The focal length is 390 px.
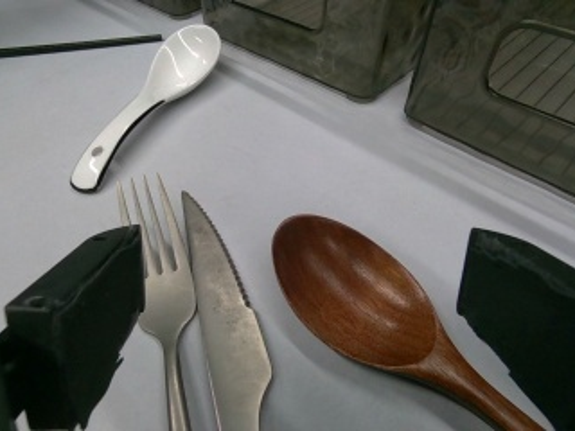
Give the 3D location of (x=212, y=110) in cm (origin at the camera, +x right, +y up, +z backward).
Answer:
(-4.4, 6.1, -22.6)

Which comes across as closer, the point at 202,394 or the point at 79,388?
the point at 79,388

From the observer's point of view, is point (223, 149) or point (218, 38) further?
point (218, 38)

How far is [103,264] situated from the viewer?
67mm

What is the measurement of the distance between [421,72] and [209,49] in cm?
12.5

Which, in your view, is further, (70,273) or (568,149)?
(568,149)

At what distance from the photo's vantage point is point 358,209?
0.17 meters

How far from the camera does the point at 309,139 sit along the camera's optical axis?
207 mm

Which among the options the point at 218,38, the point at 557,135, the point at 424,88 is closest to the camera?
the point at 557,135

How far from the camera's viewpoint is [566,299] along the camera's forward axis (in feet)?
0.22

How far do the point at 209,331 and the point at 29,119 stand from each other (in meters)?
0.18

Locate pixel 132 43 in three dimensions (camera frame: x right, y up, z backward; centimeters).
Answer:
(-11.7, 12.9, -28.5)

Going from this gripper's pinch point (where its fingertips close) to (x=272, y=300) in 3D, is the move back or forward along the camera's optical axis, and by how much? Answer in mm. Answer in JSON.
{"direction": "forward", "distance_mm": 34}

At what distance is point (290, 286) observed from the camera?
13.6 centimetres

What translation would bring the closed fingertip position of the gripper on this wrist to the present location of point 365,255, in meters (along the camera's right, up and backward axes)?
(0.026, -0.008, -0.030)

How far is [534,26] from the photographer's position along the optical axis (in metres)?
0.15

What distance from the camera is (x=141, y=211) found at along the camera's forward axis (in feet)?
0.58

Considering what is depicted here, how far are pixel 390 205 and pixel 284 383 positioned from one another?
90mm

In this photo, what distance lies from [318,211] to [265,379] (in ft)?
0.25

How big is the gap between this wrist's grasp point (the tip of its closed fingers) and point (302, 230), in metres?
0.03

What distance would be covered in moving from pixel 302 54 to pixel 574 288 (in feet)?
0.67

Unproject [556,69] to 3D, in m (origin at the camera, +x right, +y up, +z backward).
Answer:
(0.159, 0.087, -0.241)

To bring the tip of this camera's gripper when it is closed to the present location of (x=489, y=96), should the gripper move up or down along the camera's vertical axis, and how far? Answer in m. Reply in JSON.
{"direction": "up", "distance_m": 0.059}

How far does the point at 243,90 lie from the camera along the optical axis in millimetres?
239

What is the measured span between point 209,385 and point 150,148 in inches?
5.14

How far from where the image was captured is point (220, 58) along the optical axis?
265mm

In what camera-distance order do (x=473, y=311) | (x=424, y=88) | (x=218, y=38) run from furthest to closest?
(x=218, y=38), (x=424, y=88), (x=473, y=311)
